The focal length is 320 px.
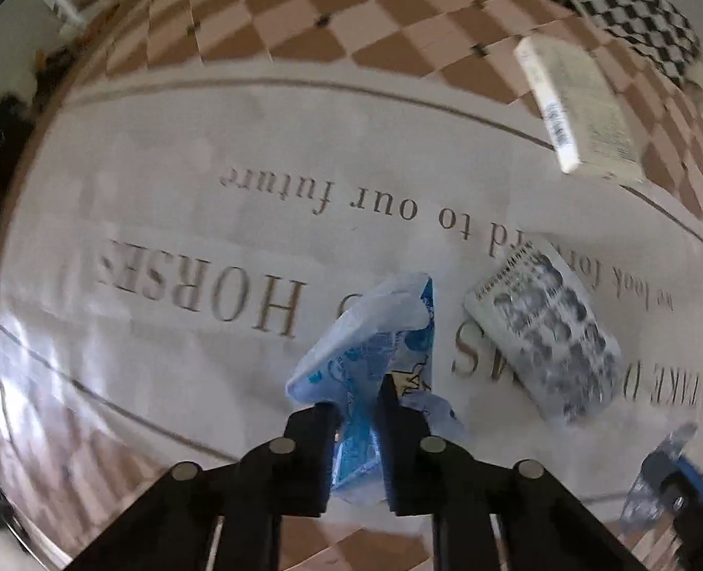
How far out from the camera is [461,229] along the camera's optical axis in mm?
150

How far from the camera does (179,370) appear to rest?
142 millimetres

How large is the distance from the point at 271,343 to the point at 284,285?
0.091 ft

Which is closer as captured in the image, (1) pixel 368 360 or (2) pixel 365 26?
(1) pixel 368 360

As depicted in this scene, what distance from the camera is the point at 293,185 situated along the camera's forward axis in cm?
15.4

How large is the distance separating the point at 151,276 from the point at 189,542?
0.142 m

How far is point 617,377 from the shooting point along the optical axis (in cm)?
13.7

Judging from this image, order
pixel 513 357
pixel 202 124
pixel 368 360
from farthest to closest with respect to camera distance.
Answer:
1. pixel 202 124
2. pixel 513 357
3. pixel 368 360

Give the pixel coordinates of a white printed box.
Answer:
(576,108)

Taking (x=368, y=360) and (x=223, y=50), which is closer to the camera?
(x=368, y=360)

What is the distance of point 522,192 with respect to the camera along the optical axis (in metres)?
0.153

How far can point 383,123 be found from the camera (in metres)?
0.159

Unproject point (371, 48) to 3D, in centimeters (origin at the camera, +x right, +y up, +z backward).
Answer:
(1.3, 15.8, -16.9)

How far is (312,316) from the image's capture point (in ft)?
0.476

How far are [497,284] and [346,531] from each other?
0.490ft

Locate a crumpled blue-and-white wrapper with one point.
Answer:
(368, 332)

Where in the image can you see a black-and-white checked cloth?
(623, 9)

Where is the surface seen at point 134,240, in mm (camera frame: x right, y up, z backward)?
(-125, 27, -152)

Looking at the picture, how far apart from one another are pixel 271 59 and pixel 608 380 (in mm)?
292

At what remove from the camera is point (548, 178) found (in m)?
0.155
